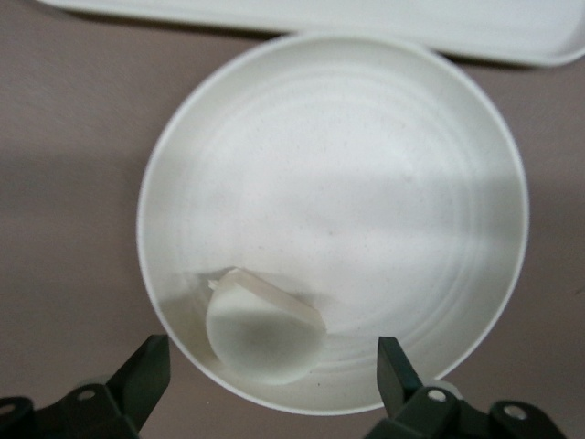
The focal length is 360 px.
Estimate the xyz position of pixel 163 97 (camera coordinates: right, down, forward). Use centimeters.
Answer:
(-6.9, -6.5, 18.3)

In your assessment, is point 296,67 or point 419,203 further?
point 419,203

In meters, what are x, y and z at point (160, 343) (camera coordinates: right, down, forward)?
(-0.055, 0.049, 0.143)

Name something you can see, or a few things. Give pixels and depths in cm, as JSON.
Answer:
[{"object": "plate", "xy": [366, 184], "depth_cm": 19.6}, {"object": "bun", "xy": [262, 335], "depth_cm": 18.9}]

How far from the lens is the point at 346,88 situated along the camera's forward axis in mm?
181

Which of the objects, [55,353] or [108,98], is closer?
[108,98]

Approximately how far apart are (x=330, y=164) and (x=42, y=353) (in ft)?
0.652

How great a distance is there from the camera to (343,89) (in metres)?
0.181

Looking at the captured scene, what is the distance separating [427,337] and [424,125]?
12.4cm

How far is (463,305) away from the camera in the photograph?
208 mm

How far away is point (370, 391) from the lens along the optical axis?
0.208m

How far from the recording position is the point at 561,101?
198mm

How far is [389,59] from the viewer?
0.171 meters

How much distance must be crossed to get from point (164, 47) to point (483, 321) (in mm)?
230

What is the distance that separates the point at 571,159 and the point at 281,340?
197 mm

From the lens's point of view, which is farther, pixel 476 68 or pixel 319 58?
pixel 476 68

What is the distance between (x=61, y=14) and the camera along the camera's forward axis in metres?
0.171

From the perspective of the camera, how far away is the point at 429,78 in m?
0.173
